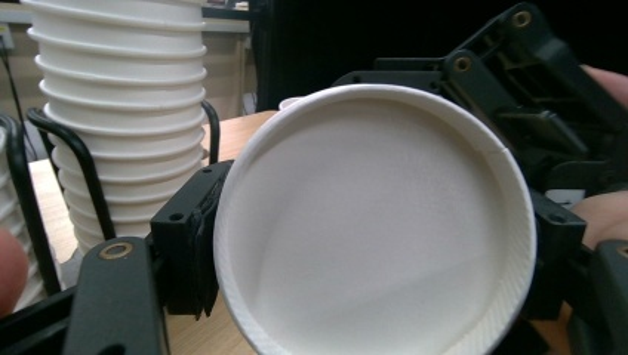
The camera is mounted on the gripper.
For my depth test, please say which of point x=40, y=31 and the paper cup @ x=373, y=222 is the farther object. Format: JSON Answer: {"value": "point x=40, y=31"}
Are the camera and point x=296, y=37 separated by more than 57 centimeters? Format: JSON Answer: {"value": true}
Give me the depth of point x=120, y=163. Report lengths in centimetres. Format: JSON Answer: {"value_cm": 17.8}
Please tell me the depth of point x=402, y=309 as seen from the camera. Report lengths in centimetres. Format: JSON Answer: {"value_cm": 8.1}
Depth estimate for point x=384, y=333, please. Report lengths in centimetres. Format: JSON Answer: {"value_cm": 8.0}
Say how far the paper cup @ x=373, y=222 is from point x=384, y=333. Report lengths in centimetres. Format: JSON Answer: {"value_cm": 2.8}
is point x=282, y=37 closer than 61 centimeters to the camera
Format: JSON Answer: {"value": false}
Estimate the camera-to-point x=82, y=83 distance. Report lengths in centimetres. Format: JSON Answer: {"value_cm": 15.8}
